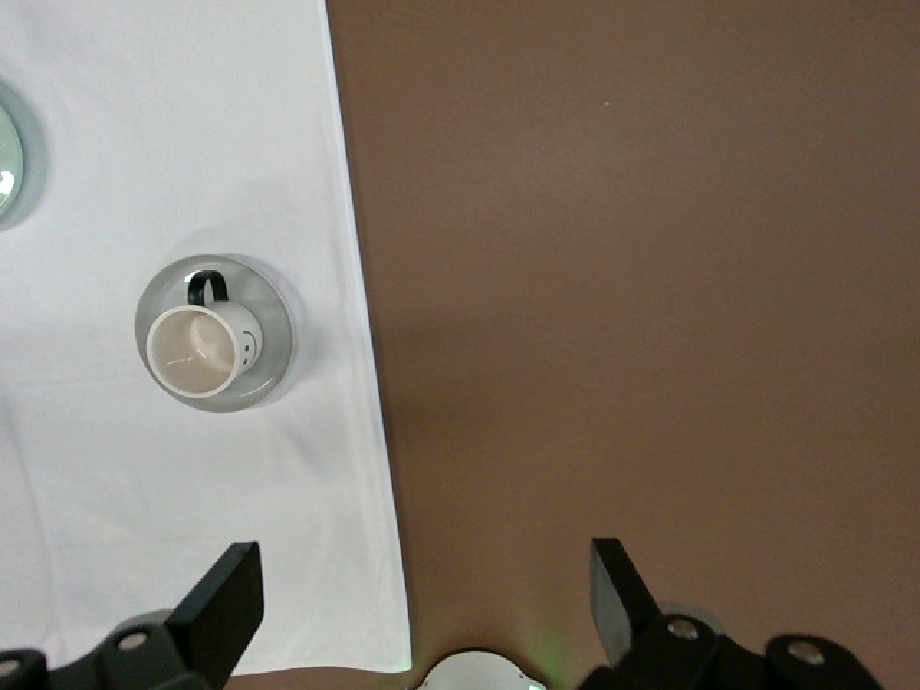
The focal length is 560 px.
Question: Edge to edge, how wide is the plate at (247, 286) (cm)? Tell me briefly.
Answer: The plate at (247, 286) is roughly 17.9 cm across.

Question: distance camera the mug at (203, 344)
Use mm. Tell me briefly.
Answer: Along the camera's viewing axis, the mug at (203, 344) is 639 mm out.

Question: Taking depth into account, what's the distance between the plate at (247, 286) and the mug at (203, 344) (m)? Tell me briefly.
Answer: The distance of the plate at (247, 286) from the mug at (203, 344) is about 0.086 m.

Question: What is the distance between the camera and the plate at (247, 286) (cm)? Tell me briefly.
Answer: The plate at (247, 286) has a depth from the camera of 63.0 cm.

